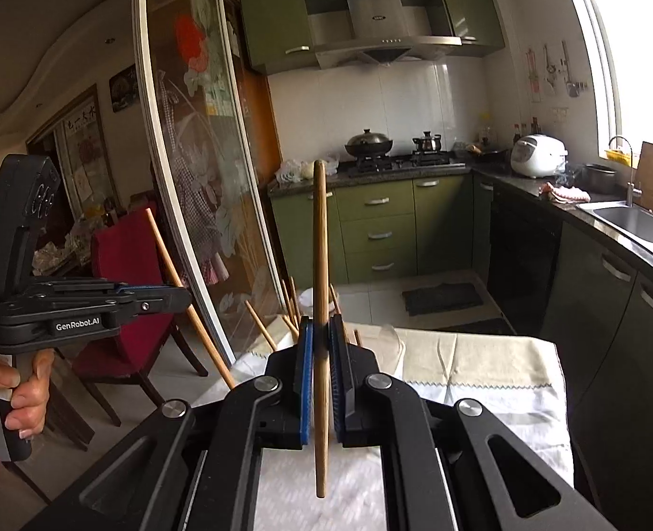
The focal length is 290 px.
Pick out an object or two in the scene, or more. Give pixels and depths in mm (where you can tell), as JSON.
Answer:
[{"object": "pale cloth", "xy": [485, 370], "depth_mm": 415}, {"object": "red chair", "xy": [126, 252], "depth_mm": 900}, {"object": "glass sliding door", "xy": [185, 180]}]

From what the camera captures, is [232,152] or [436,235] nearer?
[232,152]

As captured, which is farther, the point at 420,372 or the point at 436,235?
the point at 436,235

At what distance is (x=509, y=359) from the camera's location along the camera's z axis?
16.56 inches

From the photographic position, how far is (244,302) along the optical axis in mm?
1305

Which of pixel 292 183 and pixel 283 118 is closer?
pixel 292 183

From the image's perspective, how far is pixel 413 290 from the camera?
191.9 cm

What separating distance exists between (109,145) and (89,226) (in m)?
1.384

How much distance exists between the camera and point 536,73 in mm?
1175

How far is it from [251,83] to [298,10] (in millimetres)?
598

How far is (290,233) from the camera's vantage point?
1.846 metres

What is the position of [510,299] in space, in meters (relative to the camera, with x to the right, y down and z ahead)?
(0.963, 0.185, 1.313)

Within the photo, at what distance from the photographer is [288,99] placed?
1.951 meters

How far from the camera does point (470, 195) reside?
1.633 m

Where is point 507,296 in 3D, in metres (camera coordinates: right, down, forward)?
(0.965, 0.171, 1.345)

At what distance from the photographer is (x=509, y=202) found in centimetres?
117.2

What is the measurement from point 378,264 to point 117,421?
187.1cm

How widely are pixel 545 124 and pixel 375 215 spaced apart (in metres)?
1.280
